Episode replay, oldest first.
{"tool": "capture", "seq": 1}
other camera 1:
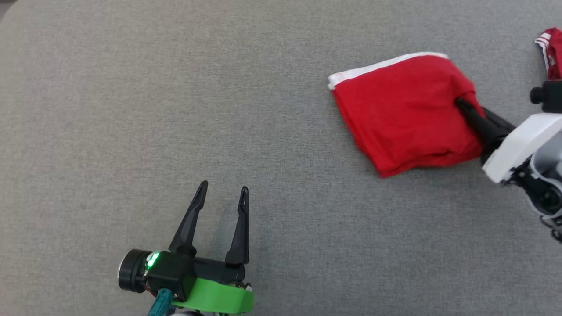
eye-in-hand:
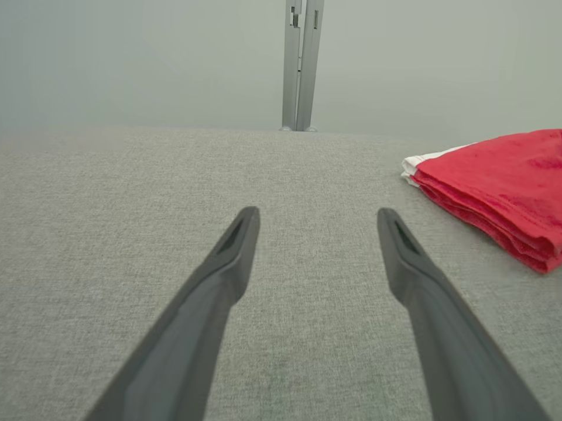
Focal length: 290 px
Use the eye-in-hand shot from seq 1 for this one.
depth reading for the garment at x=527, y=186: 21.8 cm
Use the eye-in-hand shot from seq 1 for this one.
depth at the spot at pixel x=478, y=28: 60.7 cm
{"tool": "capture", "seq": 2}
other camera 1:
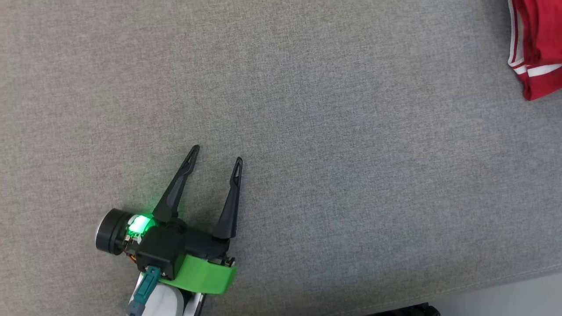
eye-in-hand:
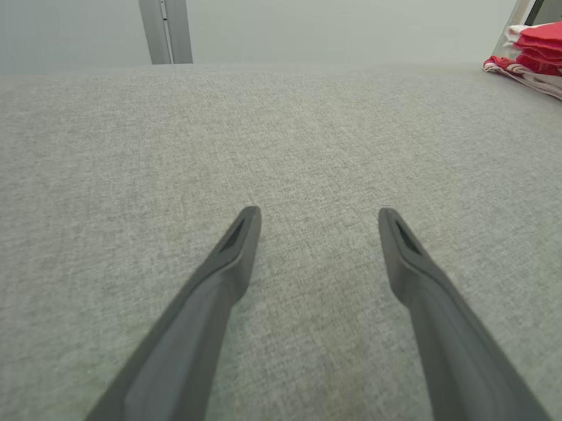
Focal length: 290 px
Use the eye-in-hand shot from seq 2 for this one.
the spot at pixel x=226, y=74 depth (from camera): 25.0 cm
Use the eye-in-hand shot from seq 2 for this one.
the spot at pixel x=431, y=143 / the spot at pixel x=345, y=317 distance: 13.8 cm
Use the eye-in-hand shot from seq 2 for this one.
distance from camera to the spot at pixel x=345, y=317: 9.5 cm
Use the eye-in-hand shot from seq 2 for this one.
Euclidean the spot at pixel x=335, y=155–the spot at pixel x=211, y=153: 6.7 cm
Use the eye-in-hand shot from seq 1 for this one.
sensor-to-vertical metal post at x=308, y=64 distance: 64.6 cm
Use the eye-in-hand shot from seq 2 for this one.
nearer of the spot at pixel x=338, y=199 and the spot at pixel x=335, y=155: the spot at pixel x=338, y=199
